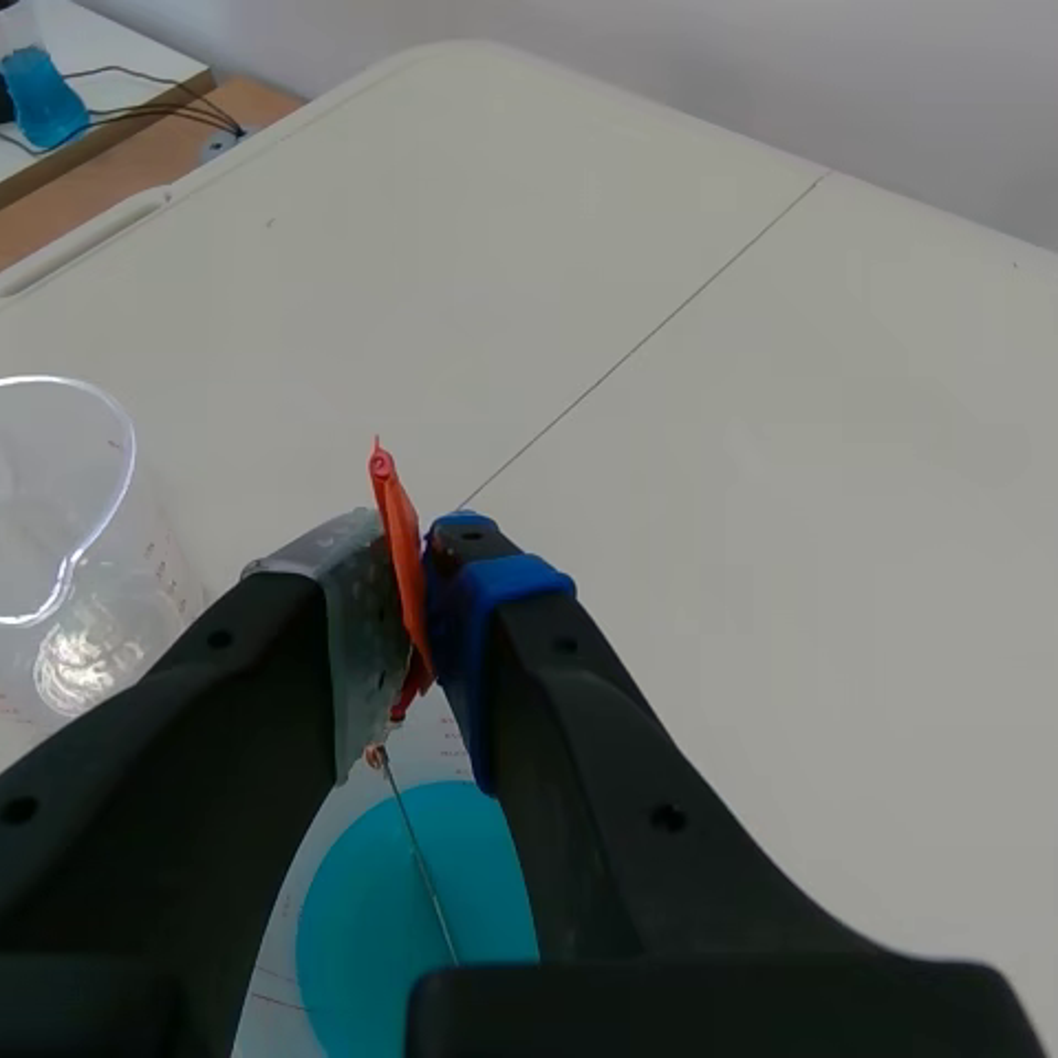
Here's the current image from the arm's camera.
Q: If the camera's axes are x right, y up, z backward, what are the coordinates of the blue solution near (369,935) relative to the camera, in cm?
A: (-3.6, -11.1, -23.0)
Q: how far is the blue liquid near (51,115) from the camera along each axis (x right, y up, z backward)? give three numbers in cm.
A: (-46.5, 42.2, -88.0)
